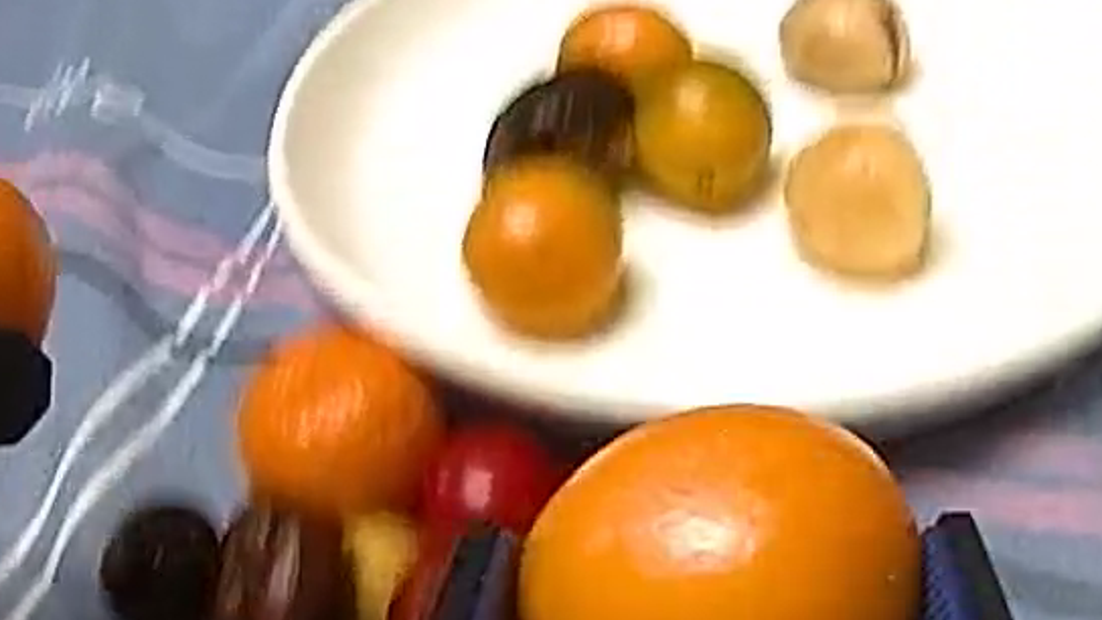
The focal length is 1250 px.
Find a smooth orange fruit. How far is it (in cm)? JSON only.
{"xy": [726, 574], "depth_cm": 9.8}
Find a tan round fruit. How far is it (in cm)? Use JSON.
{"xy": [861, 207], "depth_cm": 29.0}
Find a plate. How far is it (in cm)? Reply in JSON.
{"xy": [1064, 116], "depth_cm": 34.8}
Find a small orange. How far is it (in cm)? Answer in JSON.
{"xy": [333, 418], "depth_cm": 24.1}
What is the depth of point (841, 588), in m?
0.099
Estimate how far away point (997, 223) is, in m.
0.319
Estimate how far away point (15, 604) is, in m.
0.238
